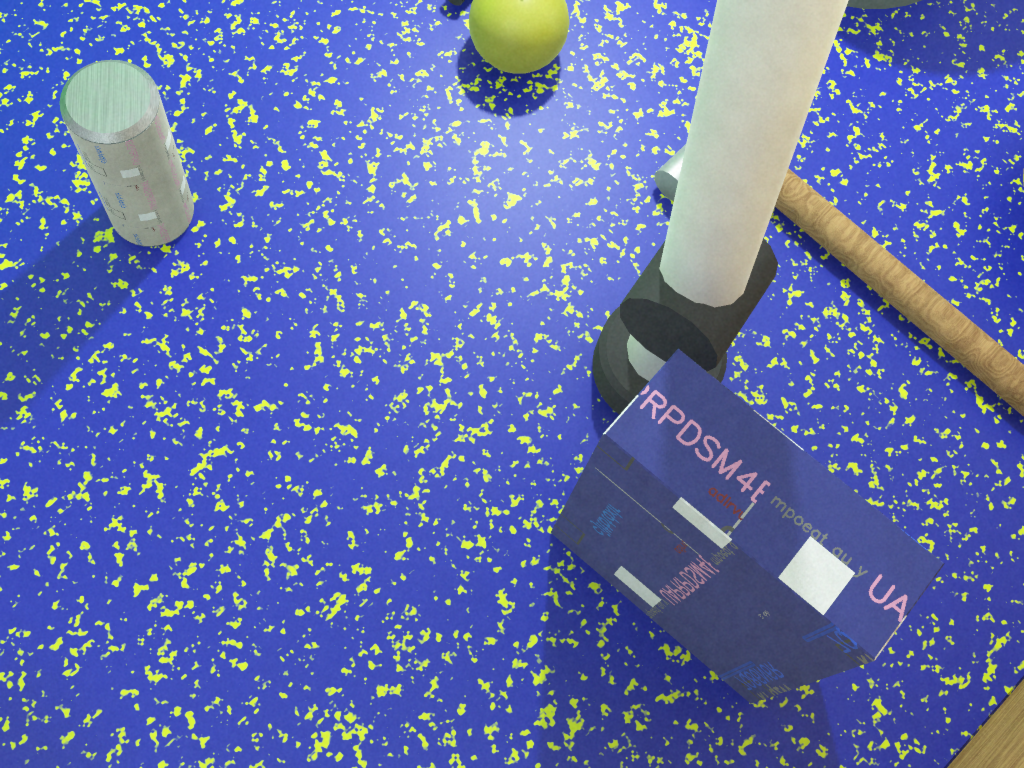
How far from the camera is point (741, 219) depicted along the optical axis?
0.560 meters

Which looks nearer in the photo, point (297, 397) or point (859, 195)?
point (297, 397)

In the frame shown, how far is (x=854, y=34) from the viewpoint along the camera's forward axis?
893mm

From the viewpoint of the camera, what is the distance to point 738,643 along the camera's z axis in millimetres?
653

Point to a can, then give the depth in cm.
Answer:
(128,150), 67.6 cm

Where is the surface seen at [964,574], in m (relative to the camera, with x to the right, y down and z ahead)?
(0.280, 0.118, 0.763)

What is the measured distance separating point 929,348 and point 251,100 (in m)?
0.481

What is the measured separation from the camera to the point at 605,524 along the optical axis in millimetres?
659

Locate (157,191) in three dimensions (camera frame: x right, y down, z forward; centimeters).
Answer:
(-20.9, -11.4, 72.7)

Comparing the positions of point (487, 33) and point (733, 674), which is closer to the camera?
point (733, 674)

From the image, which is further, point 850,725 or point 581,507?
point 850,725

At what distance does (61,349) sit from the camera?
2.490 ft

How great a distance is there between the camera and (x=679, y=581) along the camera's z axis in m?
0.644

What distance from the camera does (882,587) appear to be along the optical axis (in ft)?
1.797

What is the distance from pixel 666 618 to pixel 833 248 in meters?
0.276

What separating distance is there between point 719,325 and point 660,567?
131mm

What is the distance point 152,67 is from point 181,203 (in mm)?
129

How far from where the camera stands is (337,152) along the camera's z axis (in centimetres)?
82.3
